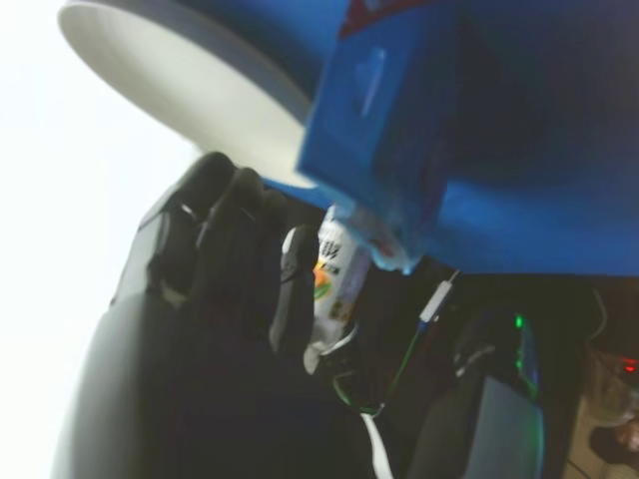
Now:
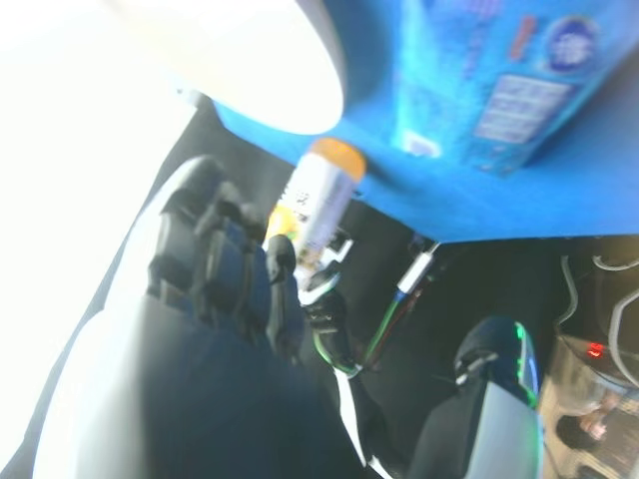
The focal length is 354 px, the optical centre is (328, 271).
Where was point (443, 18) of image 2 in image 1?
moved
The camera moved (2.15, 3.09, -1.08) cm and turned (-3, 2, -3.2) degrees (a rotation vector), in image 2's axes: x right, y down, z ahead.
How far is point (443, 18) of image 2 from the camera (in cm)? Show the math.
In image 1: it moved, so can't triangulate
Depth by eye ≈ 9.6 cm
